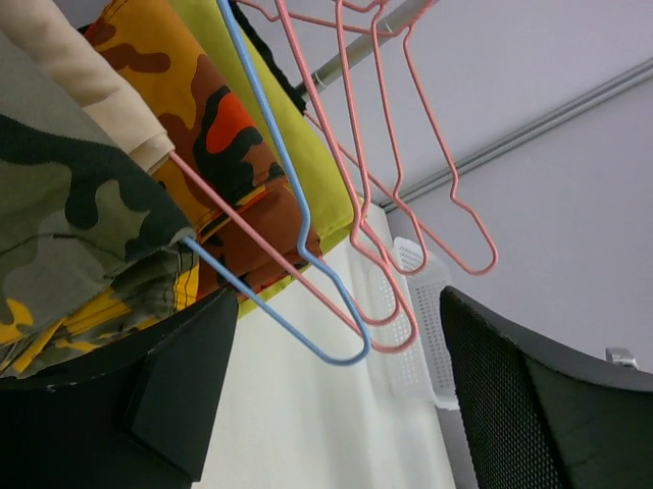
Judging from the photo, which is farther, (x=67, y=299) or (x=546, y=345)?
(x=67, y=299)

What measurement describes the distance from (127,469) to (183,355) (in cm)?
2.9

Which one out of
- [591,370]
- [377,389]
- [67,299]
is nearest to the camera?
[591,370]

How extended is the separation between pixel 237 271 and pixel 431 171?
0.849 meters

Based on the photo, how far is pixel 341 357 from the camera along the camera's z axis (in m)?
0.708

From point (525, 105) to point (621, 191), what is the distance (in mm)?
267

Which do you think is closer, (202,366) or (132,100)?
(202,366)

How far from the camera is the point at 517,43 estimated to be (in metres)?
0.707

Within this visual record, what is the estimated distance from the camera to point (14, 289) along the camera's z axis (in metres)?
0.213

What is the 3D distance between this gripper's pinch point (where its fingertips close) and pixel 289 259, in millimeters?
146

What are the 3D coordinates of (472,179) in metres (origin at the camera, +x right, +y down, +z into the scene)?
(0.364, -0.169, 1.024)

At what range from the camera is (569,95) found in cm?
86.4

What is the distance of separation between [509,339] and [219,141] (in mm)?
260

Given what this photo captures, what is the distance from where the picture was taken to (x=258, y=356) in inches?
22.26

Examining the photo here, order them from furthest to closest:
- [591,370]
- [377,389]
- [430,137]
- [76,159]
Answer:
[430,137], [377,389], [76,159], [591,370]

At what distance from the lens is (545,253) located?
0.887 meters

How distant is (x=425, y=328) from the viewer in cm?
98.4

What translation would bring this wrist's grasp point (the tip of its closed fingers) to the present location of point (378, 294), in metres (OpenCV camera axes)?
(0.101, 0.091, 0.735)

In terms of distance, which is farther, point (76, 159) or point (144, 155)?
point (144, 155)

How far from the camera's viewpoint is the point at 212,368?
0.123 meters

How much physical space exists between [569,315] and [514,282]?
5.12 inches

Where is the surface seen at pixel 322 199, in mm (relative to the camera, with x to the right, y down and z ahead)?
(-8, -43, 370)

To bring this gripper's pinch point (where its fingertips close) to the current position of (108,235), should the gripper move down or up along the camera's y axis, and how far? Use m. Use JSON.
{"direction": "up", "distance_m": 0.024}

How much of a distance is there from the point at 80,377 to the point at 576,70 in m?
0.982

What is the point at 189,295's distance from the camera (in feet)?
0.835

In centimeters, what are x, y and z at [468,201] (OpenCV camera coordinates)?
(35.2, -11.3, 102.3)

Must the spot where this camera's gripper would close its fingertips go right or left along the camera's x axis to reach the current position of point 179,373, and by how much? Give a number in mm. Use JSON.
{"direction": "left", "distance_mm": 39}
